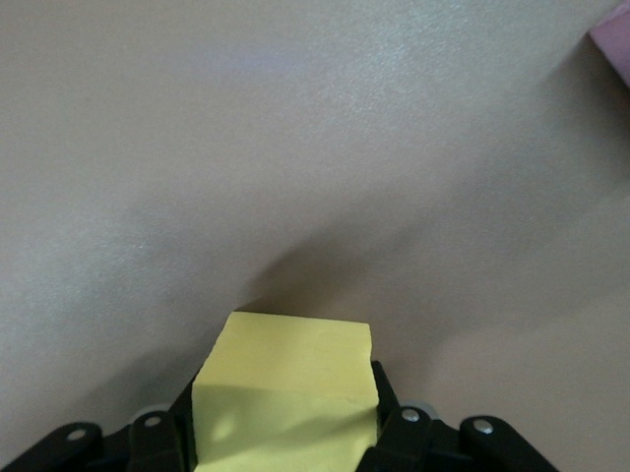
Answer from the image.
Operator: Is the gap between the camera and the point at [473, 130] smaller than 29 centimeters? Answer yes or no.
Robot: yes
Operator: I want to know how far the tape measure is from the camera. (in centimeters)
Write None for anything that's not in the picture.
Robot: None
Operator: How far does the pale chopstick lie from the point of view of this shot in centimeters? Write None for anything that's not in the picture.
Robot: None
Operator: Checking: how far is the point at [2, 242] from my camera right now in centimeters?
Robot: 17
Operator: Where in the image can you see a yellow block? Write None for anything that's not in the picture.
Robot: [285, 392]
